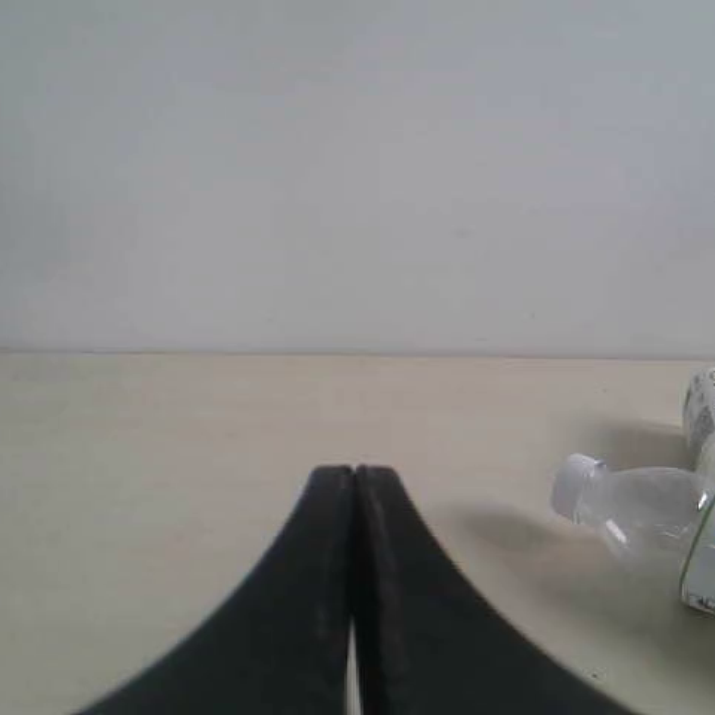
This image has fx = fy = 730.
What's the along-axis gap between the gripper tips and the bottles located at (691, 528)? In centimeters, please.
Around 22.3 cm to go.
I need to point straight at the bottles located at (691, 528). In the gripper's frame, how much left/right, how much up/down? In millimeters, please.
You'd move 175 mm right and 163 mm down.
